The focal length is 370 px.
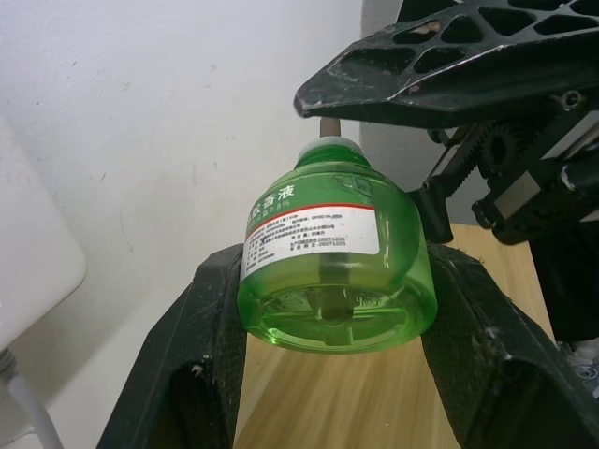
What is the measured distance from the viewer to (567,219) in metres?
0.099

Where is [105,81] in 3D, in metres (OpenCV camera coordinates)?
(-0.110, -0.081, 0.207)

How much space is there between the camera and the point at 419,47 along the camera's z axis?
7.3 cm

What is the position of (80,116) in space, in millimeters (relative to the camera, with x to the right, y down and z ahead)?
(-119, -59, 199)

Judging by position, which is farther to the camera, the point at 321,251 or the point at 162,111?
the point at 162,111

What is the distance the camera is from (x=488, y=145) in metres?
0.115

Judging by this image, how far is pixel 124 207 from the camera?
237 millimetres

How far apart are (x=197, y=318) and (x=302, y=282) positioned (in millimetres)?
20

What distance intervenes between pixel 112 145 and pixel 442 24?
204mm

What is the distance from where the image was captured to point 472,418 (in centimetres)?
6.5

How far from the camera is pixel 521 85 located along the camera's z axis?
7.5 cm

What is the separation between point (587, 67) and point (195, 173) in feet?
0.853

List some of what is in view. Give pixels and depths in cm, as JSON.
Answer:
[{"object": "green bottle", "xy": [332, 272], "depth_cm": 6.4}]

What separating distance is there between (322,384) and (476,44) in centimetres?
30.5

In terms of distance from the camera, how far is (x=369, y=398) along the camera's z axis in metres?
0.307

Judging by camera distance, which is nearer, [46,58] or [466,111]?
[466,111]

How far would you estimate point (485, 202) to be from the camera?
123 mm

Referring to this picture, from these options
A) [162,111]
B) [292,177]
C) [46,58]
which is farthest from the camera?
[162,111]
